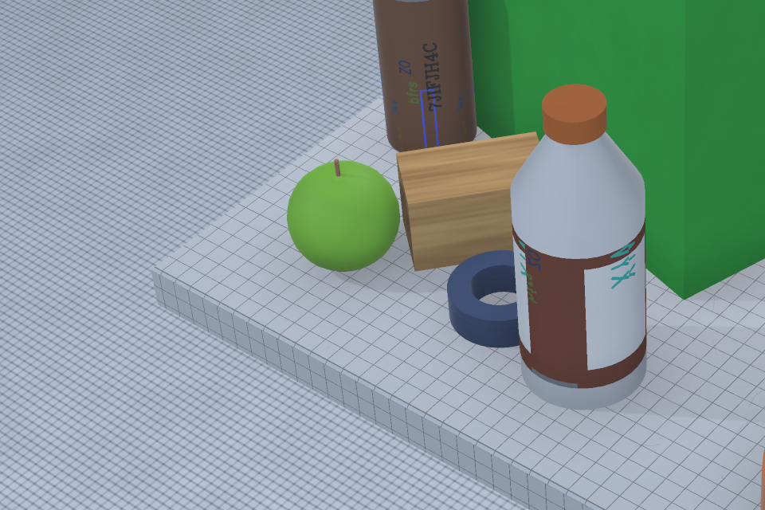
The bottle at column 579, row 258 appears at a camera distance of 1.01 m.
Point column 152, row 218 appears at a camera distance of 2.33 m.
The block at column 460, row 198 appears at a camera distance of 1.14 m.
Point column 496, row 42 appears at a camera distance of 1.20 m.
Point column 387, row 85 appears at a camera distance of 1.22 m.
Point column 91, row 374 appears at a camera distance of 2.15 m.
